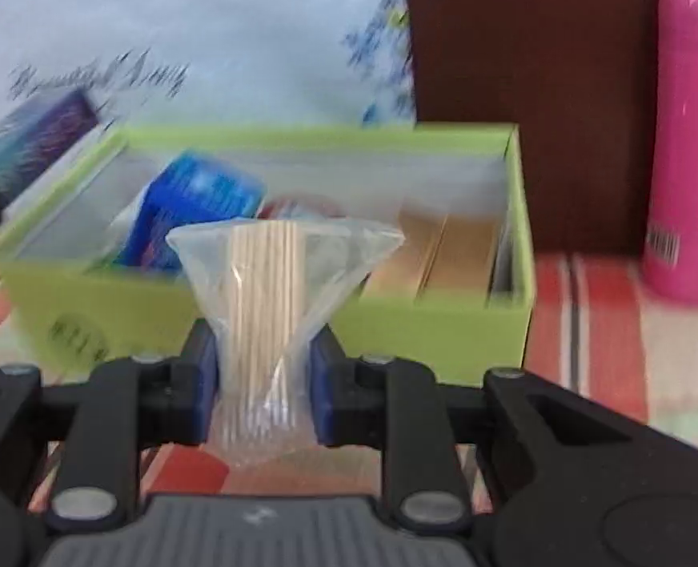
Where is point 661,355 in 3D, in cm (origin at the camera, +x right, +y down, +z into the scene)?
(17.7, 4.6, 30.2)

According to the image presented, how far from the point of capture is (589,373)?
302 mm

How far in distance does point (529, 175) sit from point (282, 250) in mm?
270

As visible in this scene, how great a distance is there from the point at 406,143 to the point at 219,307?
246mm

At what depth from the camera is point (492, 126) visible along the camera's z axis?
36.0 centimetres

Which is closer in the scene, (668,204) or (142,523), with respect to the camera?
(142,523)

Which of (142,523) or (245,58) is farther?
(245,58)

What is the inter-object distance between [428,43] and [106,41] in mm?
227

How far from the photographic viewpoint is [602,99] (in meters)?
0.34

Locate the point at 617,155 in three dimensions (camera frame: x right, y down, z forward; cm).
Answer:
(17.7, -7.5, 35.3)

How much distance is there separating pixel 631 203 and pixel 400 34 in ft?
0.63

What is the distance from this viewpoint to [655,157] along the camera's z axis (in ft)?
1.06

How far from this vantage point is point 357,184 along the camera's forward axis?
0.38 m

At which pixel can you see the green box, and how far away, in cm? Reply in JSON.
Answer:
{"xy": [440, 334], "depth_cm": 24.1}

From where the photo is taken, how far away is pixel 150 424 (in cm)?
9.2

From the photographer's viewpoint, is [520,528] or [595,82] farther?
[595,82]

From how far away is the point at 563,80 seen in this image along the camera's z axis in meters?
0.33

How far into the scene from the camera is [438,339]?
24.3 centimetres
